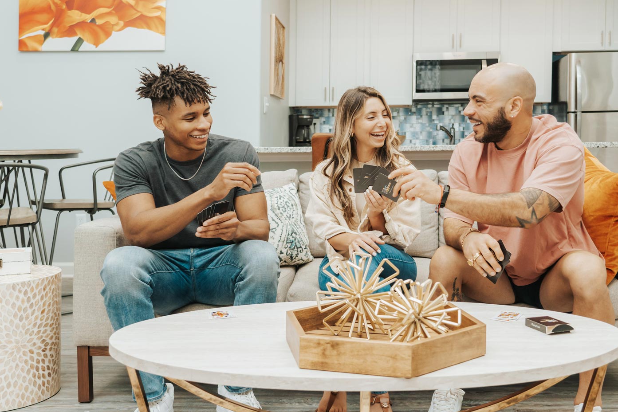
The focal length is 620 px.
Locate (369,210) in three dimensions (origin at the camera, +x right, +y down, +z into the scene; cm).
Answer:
(20, 1, 203)

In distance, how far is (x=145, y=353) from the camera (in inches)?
42.9

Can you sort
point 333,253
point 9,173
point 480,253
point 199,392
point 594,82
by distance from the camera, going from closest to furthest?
point 199,392 < point 480,253 < point 333,253 < point 9,173 < point 594,82

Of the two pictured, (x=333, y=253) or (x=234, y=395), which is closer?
(x=234, y=395)

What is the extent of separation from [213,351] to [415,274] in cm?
106

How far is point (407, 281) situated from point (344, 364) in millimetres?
301

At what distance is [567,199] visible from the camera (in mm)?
1739

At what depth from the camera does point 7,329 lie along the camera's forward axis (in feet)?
6.31

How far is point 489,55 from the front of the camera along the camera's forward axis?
5.72 m

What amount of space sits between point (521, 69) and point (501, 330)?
96 cm

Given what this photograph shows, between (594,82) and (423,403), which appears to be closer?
(423,403)

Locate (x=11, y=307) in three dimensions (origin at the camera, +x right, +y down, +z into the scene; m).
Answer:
(-0.91, 0.31, 1.93)

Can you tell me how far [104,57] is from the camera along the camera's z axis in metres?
4.47

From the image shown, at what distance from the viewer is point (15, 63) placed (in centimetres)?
455

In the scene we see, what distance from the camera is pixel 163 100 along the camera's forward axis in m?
1.99

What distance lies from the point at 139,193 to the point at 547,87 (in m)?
4.84

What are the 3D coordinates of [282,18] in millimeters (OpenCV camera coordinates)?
(-227, -1626, 5470)

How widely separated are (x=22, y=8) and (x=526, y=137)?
3.88 metres

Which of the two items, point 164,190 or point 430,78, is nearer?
point 164,190

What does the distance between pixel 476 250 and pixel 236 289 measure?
732 millimetres

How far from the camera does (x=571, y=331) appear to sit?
47.4 inches

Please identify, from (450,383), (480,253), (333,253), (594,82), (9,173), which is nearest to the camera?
(450,383)

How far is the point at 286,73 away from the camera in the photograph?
588 cm
